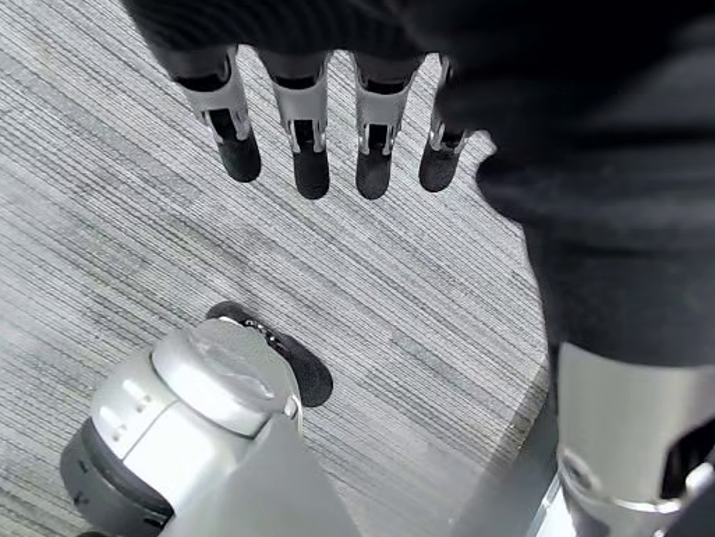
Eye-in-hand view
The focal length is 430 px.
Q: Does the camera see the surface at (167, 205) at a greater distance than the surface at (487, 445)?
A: no
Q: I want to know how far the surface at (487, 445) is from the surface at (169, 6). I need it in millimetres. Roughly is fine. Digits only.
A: 653
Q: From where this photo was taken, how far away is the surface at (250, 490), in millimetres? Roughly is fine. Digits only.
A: 165
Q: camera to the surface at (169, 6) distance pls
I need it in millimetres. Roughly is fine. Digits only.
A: 75
